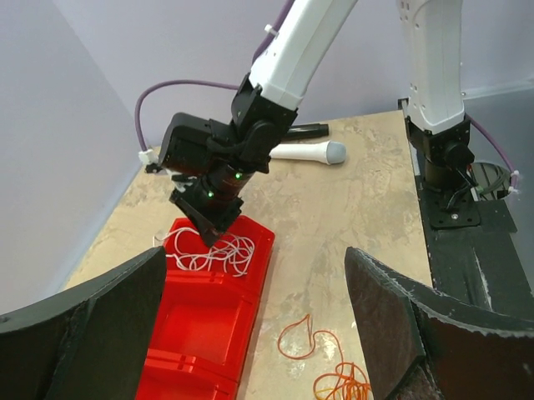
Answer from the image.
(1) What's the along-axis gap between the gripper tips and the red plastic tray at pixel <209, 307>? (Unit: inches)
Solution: 5.8 inches along the approach axis.
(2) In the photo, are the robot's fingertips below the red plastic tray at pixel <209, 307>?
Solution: No.
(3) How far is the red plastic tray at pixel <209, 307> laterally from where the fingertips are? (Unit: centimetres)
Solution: Estimate: 9.5 centimetres to the left.
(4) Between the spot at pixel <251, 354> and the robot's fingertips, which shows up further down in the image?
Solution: In the image, the spot at pixel <251, 354> appears further down.
